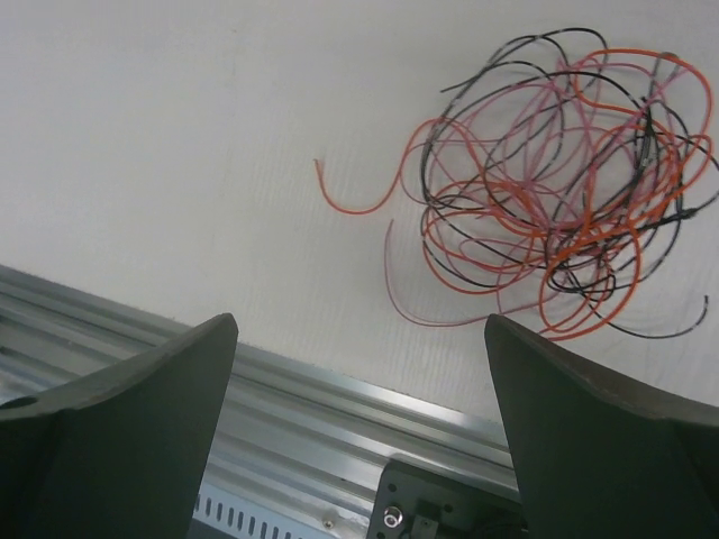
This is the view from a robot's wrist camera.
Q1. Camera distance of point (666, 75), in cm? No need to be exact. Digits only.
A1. 25

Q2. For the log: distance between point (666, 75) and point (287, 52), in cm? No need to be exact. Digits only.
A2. 24

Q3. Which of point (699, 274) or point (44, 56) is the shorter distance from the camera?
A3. point (699, 274)

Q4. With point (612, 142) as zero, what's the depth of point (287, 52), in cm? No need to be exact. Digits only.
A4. 5

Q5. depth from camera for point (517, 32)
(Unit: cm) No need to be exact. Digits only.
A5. 27

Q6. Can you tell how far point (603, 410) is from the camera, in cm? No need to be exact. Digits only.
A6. 8

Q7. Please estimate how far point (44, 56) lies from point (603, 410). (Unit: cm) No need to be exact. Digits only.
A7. 47

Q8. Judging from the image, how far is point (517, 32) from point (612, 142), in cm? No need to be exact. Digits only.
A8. 9

